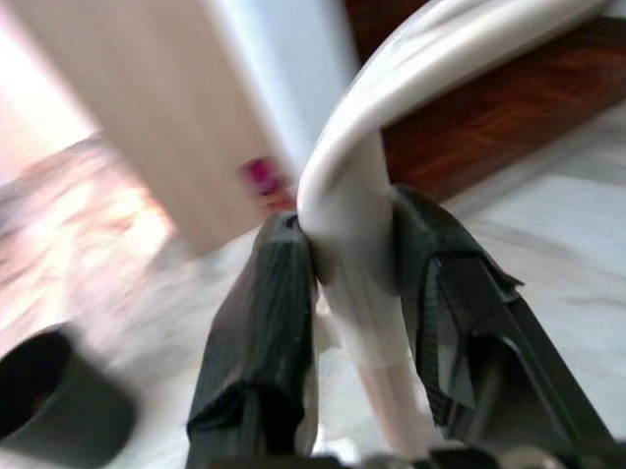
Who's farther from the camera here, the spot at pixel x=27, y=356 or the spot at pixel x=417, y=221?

the spot at pixel x=27, y=356

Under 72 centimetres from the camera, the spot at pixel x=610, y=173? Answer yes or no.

no

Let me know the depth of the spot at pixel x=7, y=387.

89.2 centimetres

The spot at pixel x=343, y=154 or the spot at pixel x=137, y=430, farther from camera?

the spot at pixel x=137, y=430

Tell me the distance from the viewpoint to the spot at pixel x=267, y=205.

106.6 centimetres

